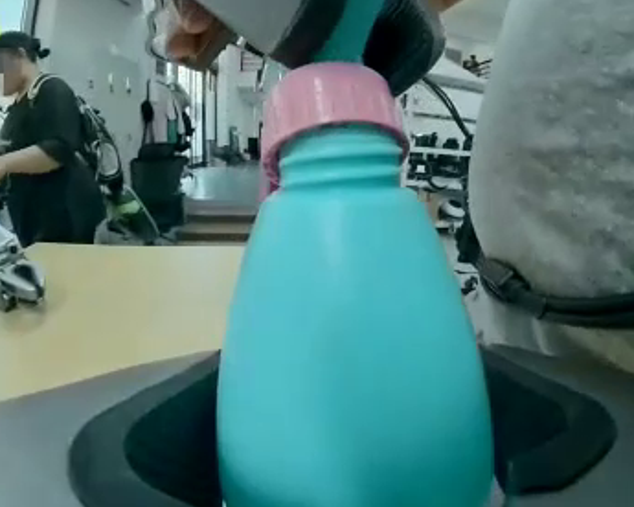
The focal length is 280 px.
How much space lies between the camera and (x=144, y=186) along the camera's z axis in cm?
223.3

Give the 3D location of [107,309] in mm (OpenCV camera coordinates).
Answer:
(-421, 121, 503)

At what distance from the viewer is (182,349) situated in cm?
43.3

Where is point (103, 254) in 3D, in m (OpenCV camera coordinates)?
(-0.621, 0.018, 0.724)

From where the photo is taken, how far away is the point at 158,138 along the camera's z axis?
3156 millimetres

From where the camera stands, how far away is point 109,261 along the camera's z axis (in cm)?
68.9

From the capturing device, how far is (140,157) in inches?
89.49

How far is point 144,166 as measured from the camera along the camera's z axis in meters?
2.247

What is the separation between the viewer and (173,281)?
2.061 ft

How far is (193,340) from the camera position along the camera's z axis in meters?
0.456

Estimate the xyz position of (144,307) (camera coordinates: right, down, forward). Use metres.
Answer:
(-0.347, 0.115, 0.526)

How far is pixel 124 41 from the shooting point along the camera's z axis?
7.731 ft
